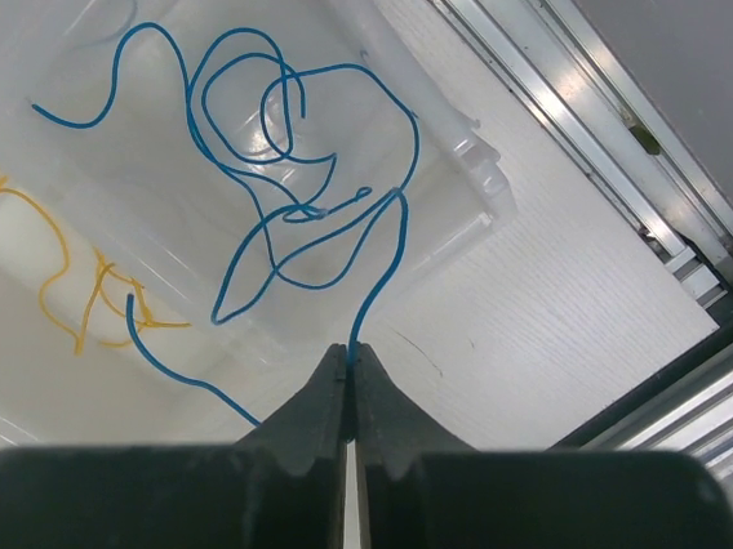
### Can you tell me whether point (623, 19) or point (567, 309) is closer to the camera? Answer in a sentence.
Looking at point (623, 19) and point (567, 309), the camera sits closer to point (623, 19).

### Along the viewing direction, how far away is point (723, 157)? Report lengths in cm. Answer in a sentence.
The camera depth at point (723, 157) is 27.3 centimeters.

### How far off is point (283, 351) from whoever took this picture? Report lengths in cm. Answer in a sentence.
In camera coordinates, point (283, 351) has a depth of 21.8 centimeters.

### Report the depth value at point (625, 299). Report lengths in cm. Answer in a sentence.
From the viewpoint of this photo, point (625, 299) is 30.2 centimeters away.

